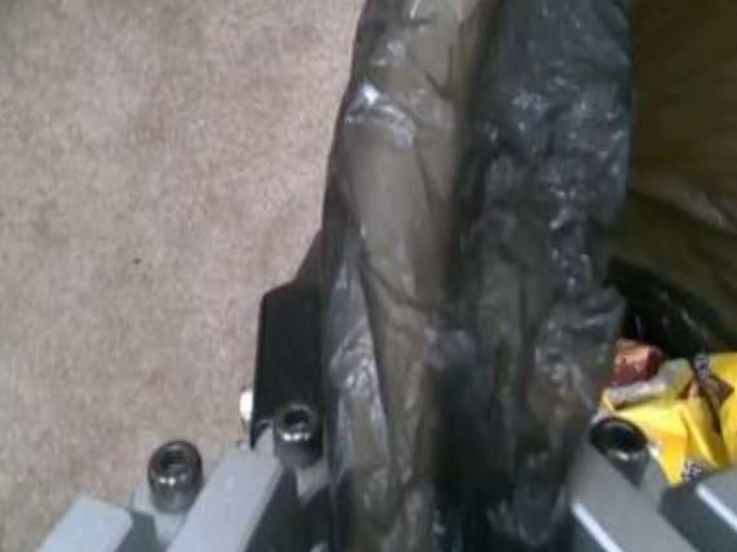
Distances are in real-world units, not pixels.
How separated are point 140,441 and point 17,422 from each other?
0.334 ft

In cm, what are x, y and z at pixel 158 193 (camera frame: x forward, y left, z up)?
(59.5, 20.4, 6.0)

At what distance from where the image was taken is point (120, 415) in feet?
1.640

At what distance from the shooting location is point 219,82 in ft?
2.173

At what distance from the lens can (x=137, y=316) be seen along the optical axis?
539mm

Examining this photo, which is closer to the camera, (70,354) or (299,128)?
(70,354)

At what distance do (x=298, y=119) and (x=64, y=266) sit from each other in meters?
0.254

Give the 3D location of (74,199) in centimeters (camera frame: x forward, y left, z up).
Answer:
(58.1, 28.3, 5.4)

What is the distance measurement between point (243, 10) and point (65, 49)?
200mm

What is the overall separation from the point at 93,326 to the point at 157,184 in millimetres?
126

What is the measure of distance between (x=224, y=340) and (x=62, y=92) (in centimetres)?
28.7

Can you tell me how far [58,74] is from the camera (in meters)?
0.641

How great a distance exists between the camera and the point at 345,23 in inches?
28.47

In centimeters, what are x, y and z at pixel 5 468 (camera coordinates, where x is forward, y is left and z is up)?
(47.0, 28.3, -11.4)

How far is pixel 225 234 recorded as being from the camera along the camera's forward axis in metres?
0.584

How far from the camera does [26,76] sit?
634 mm

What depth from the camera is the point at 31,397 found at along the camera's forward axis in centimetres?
49.6

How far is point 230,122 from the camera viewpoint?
641 mm

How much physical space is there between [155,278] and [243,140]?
0.477 feet
